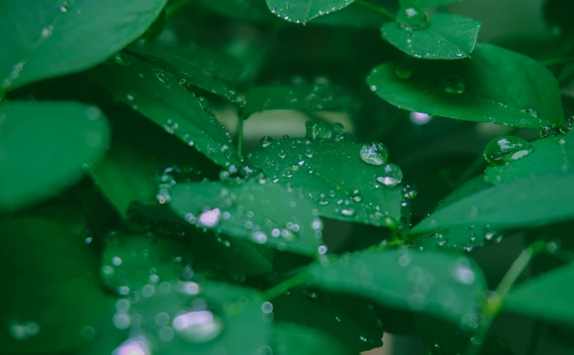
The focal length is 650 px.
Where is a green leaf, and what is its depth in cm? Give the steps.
Pixel: (479, 86)
Endpoints: (367, 79), (558, 94)
Size in the image = √((558 − 367)² + (94 − 79)²) = 192 px
True size ≈ 2.7 cm
Depth = focal length × true size ÷ size in the image = 650 × 2.7 ÷ 192 = 9.1 cm
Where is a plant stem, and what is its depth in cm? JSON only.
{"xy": [285, 286], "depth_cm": 7.0}
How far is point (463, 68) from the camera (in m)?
0.09
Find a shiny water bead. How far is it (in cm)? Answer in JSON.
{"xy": [506, 149], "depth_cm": 8.8}
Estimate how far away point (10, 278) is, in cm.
6.3
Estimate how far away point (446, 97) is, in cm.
9.1
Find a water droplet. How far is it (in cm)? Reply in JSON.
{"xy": [197, 326], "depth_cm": 6.1}
